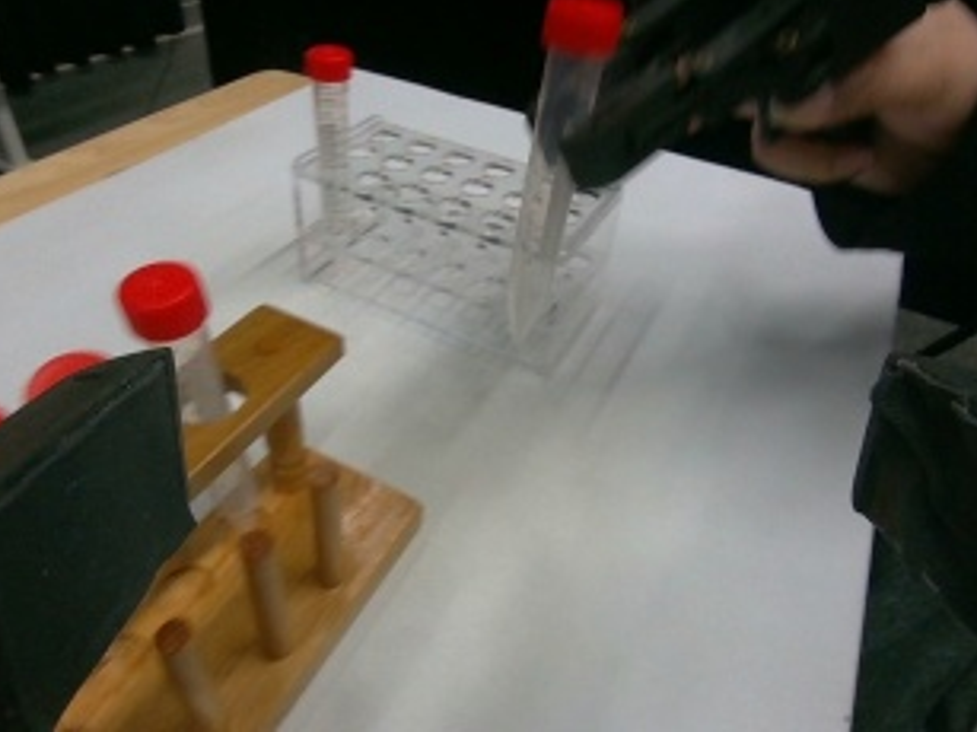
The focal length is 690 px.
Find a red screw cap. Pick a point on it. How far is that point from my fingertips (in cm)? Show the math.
Where the fingertips would meet: pixel (513, 396), depth ≈ 11.4 cm
Red screw cap: pixel (160, 297), depth ≈ 17.0 cm
Ahead = object depth − fingertip depth = 17.0 − 11.4 = 5.6 cm
Right of the fingertips ≈ -8.2 cm
Down from the fingertips ≈ -2.1 cm
Total distance = √(ahead² + right² + down²) = √(5.6² + (-8.2)² + (-2.1)²) = 10.1 cm
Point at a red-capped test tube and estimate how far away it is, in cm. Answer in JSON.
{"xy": [583, 14], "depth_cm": 18.6}
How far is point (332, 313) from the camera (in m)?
0.38
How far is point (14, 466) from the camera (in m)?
0.06
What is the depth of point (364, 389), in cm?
33.7
